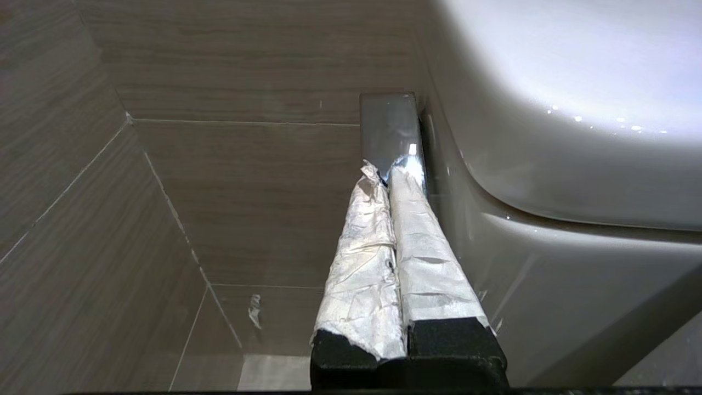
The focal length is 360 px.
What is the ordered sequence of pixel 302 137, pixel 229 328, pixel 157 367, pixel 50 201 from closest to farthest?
pixel 50 201, pixel 302 137, pixel 157 367, pixel 229 328

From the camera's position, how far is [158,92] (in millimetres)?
333

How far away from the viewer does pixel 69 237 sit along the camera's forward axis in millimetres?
313

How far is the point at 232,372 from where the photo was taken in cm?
75.5

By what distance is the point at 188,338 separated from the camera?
1.861 ft

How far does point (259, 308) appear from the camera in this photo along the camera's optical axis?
631 mm

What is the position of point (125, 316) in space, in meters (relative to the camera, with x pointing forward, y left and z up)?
(0.398, 0.252, -0.128)

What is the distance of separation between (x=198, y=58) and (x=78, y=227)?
7.46 inches

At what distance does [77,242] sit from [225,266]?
22.9cm

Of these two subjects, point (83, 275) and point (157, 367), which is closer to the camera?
point (83, 275)

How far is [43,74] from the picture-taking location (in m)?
0.28

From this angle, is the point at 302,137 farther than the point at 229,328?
No

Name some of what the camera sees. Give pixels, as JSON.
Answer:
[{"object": "white tank", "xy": [548, 110]}, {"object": "chrome flush lever", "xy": [390, 129]}]

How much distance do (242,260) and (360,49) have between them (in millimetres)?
353

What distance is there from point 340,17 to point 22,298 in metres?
0.33

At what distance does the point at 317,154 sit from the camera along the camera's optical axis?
396mm

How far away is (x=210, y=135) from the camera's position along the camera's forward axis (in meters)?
0.37

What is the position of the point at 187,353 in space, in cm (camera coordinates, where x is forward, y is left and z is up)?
(56.2, 25.7, -23.9)
